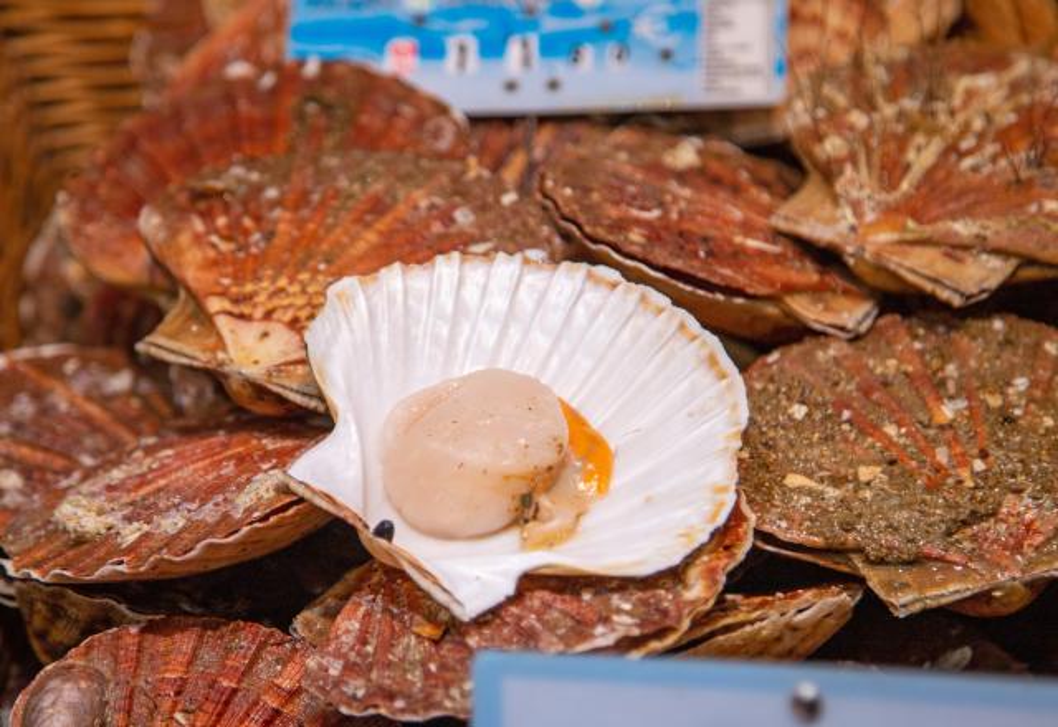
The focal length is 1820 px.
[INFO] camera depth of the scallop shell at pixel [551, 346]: 20.0 inches
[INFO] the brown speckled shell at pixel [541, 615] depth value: 17.8 inches
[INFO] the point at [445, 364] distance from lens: 20.0 inches
